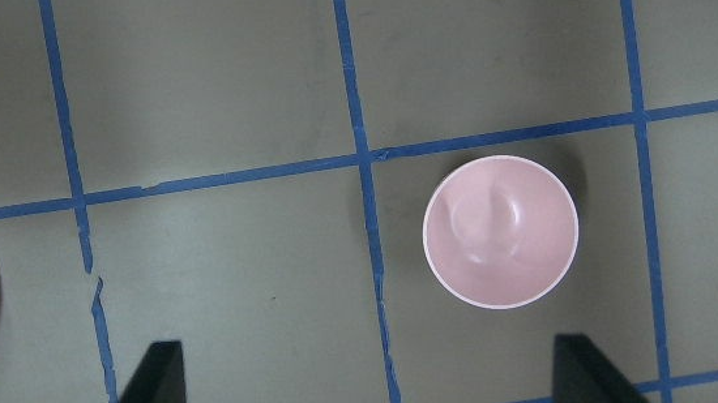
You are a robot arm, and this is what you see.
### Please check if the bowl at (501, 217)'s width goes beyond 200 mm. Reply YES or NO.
NO

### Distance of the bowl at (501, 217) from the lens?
Its depth is about 51.4 cm.

